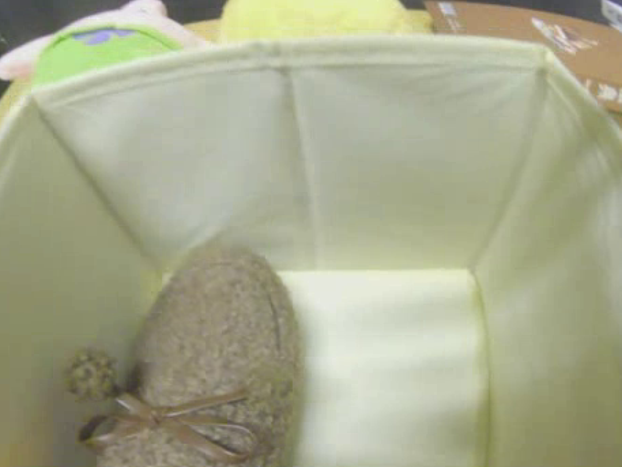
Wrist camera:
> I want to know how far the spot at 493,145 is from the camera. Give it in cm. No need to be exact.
Somewhere near 17 cm.
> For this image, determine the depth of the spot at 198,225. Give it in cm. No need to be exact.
I'd estimate 22 cm.
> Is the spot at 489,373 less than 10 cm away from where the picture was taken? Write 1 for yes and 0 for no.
0
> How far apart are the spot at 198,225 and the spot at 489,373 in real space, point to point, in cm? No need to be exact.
Somewhere around 18 cm.
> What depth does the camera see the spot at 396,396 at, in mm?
The spot at 396,396 sits about 226 mm away.
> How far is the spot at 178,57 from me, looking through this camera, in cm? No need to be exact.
Roughly 14 cm.
